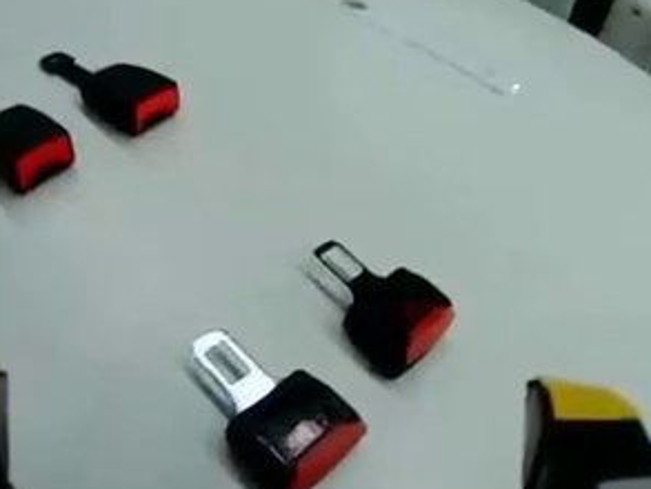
Query: Verify: the spot at (367, 114) has smaller depth from the camera than the spot at (81, 418).
Result: no
Query: closer to camera: the spot at (174, 481) or the spot at (283, 250)?
Result: spot at (174, 481)
Query: distance the spot at (283, 250) and the spot at (81, 418)
I need it in centimeters.
Result: 16
Query: The spot at (232, 218) closer than 65 centimeters to the lens?
Result: yes
Query: What is the true 3D distance from the spot at (156, 136) to the spot at (174, 481), in centimeters?
Result: 25
Query: If I'm looking through this camera, how far away is the spot at (289, 201), in centimeters?
Result: 32
